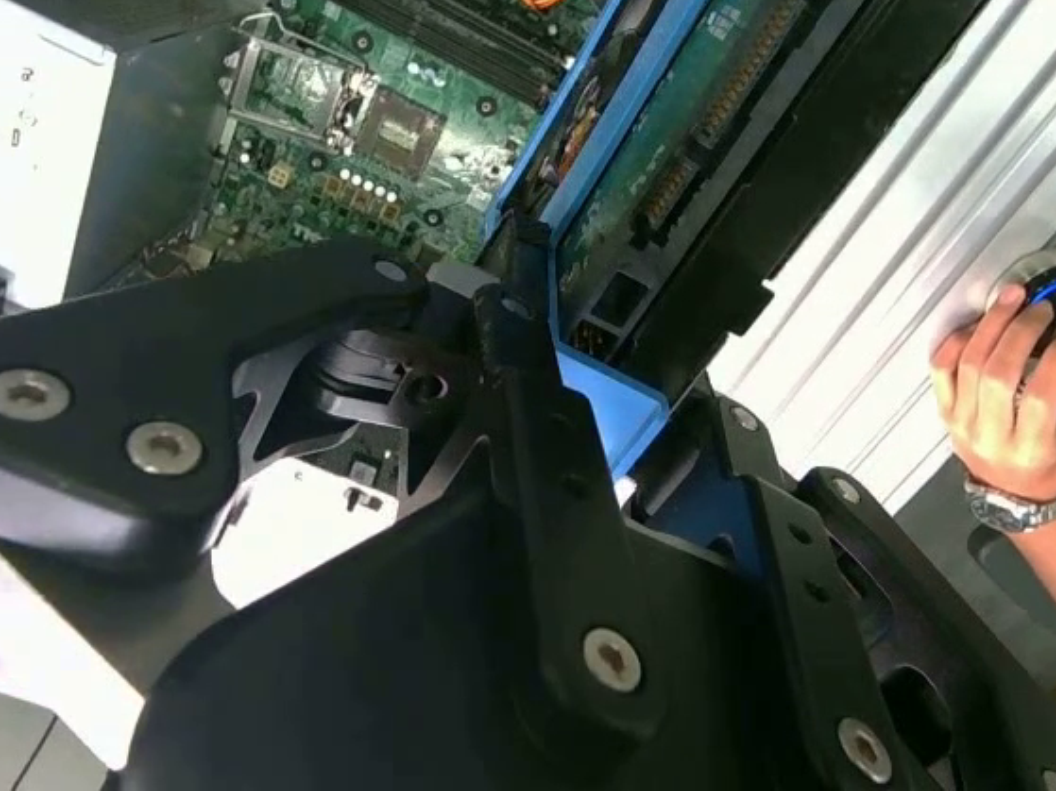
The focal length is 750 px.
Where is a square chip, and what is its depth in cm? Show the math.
Pixel: (403, 131)
Endpoints: (367, 117), (432, 150)
Size in the image = sqrt((432 - 367)**2 + (150 - 117)**2) = 73 px
Real size ~ 4.1 cm
Depth = focal length * real size / size in the image = 750 * 4.1 / 73 = 42.1 cm
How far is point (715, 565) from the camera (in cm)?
9.5
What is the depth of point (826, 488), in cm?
12.1
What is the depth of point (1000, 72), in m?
0.42
